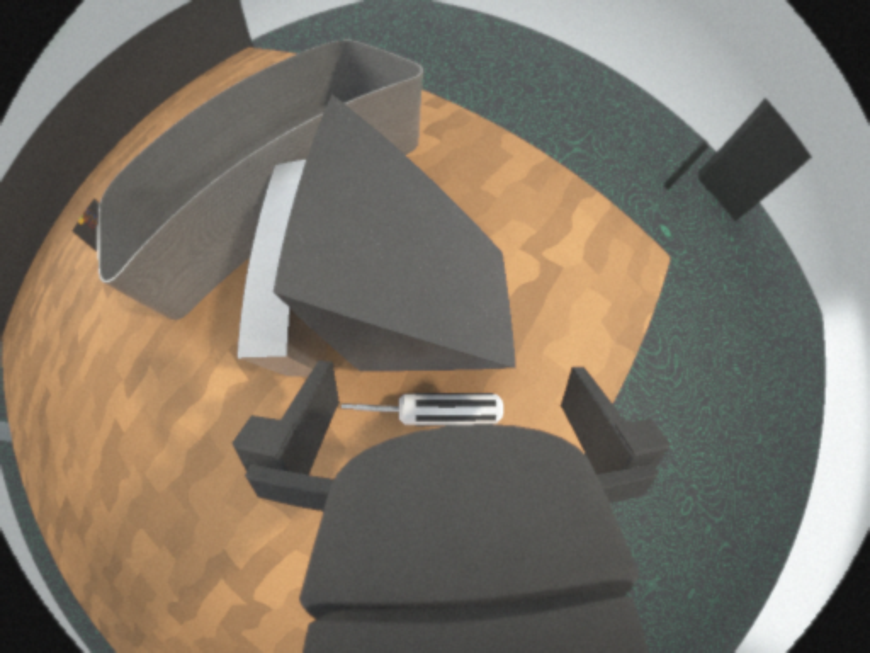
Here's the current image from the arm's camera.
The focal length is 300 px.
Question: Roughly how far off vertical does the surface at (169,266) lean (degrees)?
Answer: ~0 degrees

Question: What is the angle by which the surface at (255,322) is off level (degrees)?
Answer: ~0 degrees

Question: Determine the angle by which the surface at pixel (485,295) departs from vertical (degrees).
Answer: ~39 degrees

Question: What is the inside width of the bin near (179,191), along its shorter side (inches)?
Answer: ~5.9 inches

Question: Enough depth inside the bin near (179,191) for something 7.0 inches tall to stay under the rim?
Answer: no

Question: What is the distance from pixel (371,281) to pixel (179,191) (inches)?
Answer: ~12.5 inches

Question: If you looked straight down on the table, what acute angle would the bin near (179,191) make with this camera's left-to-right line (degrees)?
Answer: ~42 degrees

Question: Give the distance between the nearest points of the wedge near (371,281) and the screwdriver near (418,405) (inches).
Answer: ~0.6 inches

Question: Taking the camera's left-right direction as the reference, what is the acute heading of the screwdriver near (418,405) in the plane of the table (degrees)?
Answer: ~0 degrees

